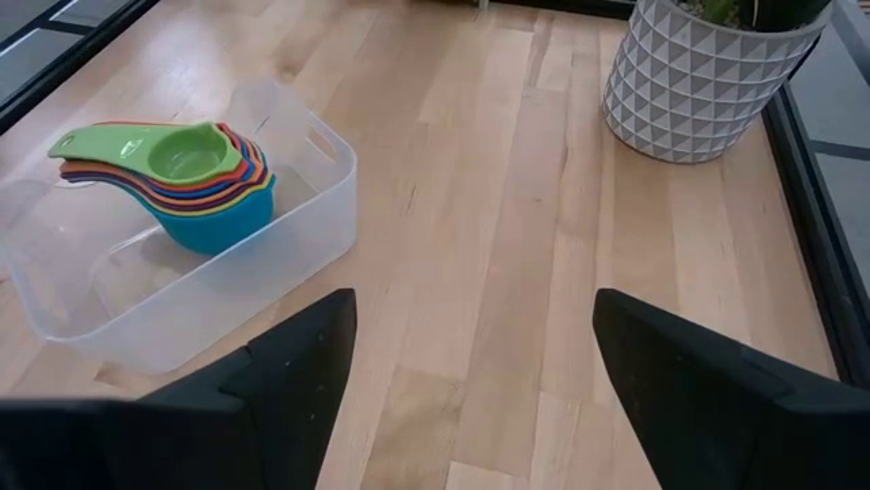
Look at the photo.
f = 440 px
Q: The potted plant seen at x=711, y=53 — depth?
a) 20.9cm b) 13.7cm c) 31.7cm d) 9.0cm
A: c) 31.7cm
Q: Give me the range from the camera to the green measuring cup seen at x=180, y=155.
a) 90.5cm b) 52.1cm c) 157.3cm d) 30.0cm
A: d) 30.0cm
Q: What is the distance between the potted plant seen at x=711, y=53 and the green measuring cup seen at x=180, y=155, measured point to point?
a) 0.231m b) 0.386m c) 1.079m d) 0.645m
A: b) 0.386m
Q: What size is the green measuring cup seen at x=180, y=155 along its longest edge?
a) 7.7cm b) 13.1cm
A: b) 13.1cm
